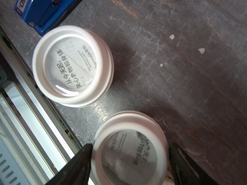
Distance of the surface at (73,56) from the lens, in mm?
105 millimeters
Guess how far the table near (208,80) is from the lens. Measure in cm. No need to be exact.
15 centimeters
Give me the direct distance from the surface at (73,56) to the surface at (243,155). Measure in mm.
259 millimeters
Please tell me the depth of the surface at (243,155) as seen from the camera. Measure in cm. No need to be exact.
14 centimeters
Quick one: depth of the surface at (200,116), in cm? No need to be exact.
15 centimeters
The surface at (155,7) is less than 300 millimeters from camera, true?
Yes
